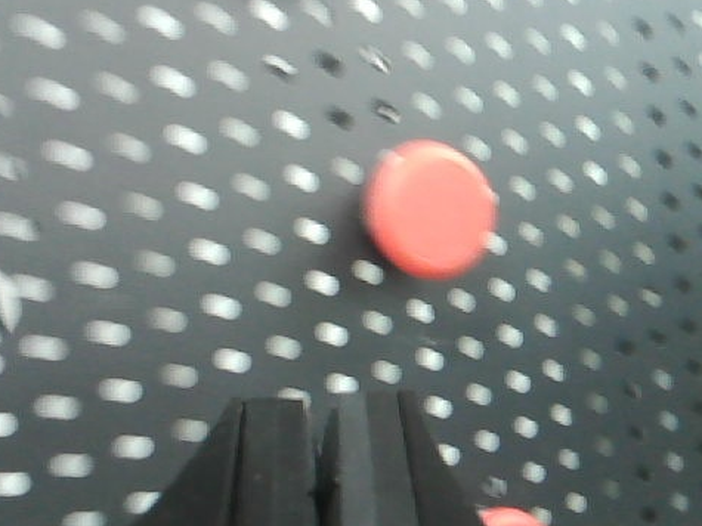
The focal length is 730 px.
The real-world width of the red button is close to 0.041 m.
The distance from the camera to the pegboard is 0.268 m.
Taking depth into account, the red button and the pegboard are 0.104 m apart.
